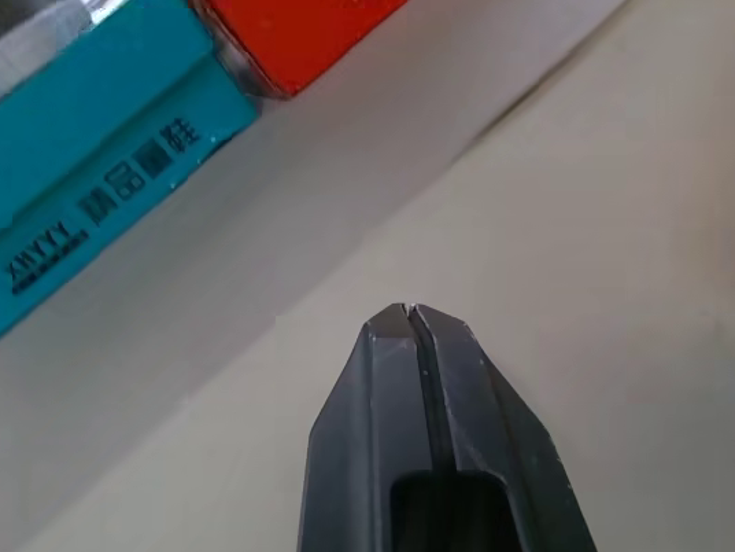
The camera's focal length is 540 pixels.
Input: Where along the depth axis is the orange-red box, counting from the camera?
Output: 301 millimetres
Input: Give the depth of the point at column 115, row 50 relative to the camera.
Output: 273 millimetres
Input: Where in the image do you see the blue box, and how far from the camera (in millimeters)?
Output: column 77, row 170, 288 millimetres
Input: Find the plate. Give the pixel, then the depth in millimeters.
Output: plate not found
